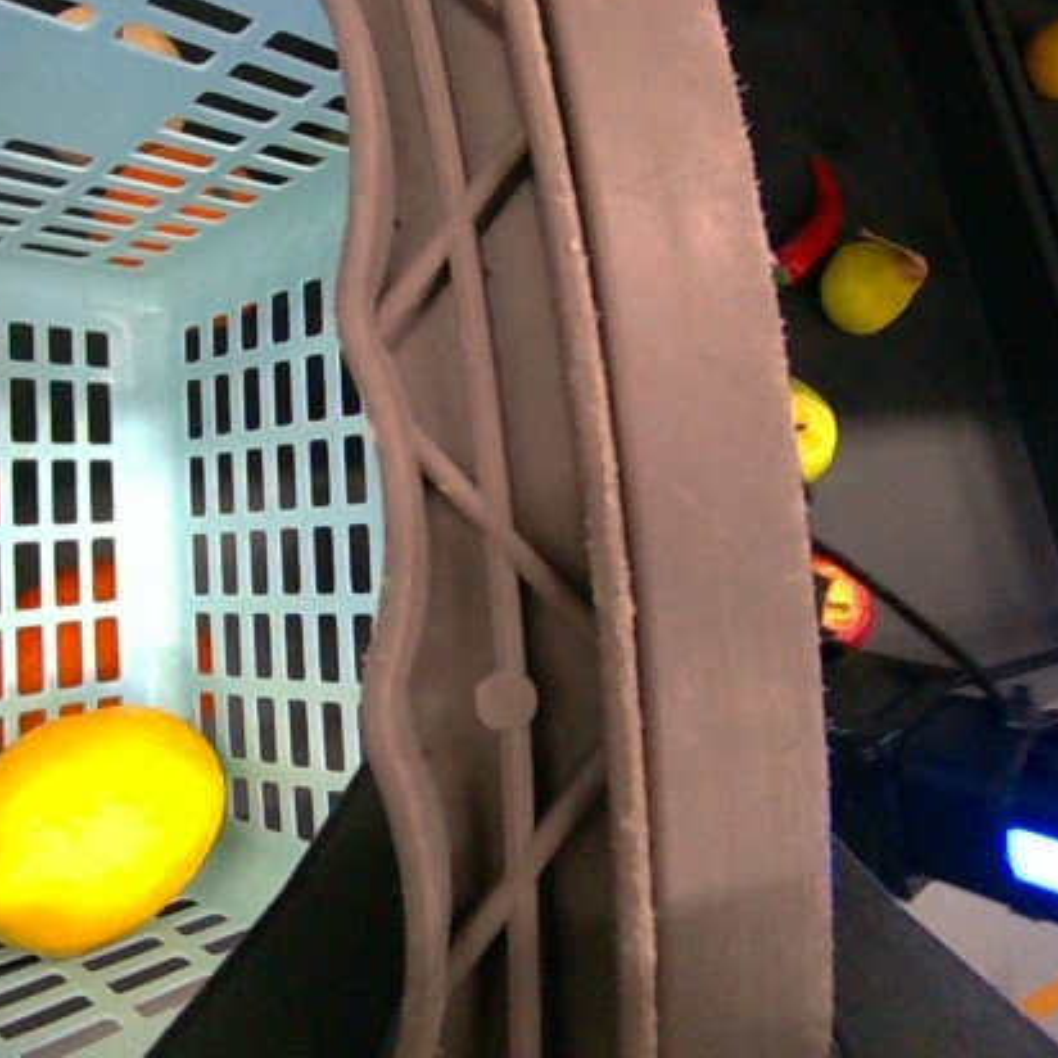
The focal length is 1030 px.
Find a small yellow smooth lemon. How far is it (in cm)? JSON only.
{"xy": [96, 815], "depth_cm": 28.1}
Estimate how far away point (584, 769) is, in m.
0.07
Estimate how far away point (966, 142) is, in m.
0.96
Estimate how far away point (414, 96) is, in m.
0.08
